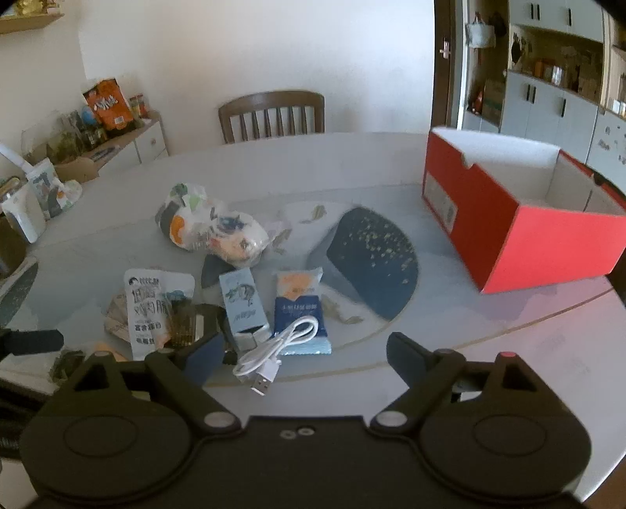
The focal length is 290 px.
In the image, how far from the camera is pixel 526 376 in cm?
6.8

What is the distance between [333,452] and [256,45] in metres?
1.209

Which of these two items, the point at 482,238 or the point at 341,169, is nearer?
the point at 482,238

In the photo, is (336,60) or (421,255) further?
(336,60)

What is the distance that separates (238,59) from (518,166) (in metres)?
1.035

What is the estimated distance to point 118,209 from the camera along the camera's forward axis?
1.474ft

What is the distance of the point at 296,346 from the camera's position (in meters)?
0.221

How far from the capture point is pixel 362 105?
1026 millimetres

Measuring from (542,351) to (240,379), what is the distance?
27.0 cm

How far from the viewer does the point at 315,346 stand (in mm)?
222

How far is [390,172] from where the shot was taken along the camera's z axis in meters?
0.449

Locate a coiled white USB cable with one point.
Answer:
(280, 347)

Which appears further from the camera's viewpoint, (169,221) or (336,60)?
(336,60)

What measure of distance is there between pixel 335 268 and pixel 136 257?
26.1 cm

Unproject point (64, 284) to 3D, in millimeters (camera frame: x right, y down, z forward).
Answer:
(-366, 11, 311)

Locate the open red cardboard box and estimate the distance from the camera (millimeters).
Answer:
(520, 231), 192 millimeters

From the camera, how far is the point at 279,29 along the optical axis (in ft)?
2.586

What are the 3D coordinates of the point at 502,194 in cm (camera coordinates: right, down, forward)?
(15.3, -6.7, 19.6)

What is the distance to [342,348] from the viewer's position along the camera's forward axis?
0.230m
